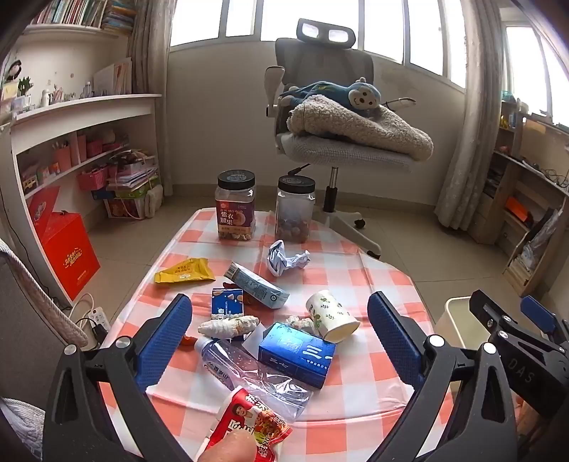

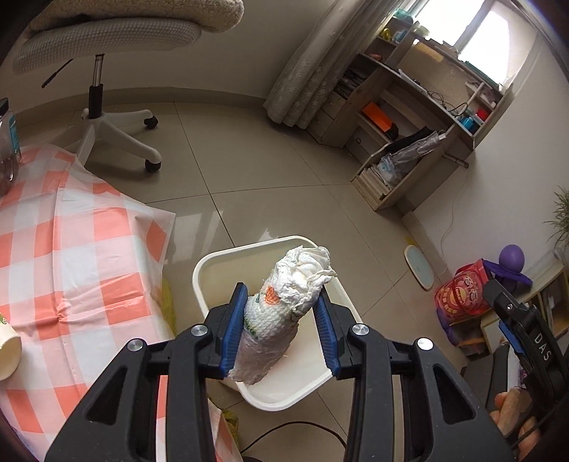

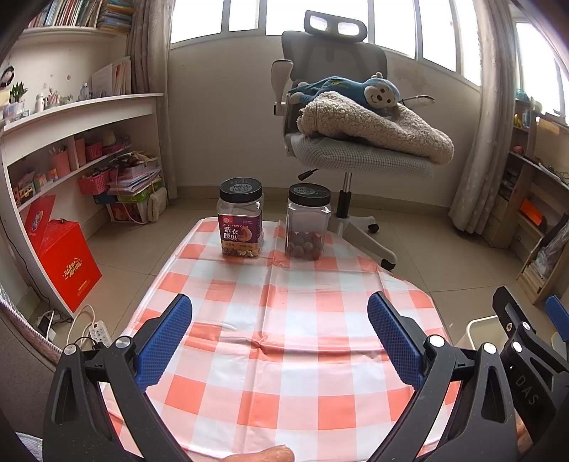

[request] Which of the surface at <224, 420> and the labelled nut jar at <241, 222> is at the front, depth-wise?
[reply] The surface at <224, 420>
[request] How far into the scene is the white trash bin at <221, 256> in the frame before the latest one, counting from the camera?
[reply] About 293mm
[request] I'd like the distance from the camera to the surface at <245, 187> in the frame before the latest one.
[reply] About 813mm
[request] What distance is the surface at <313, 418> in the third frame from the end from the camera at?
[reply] About 223mm
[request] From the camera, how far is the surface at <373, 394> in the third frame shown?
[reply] About 249mm
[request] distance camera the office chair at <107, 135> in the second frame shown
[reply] About 492mm
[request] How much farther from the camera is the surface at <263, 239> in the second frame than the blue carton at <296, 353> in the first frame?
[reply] 425mm
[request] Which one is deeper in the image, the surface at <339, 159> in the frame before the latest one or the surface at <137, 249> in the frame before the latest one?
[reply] The surface at <339, 159> in the frame before the latest one
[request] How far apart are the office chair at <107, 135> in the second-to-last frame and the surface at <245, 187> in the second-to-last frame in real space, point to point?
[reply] About 557mm
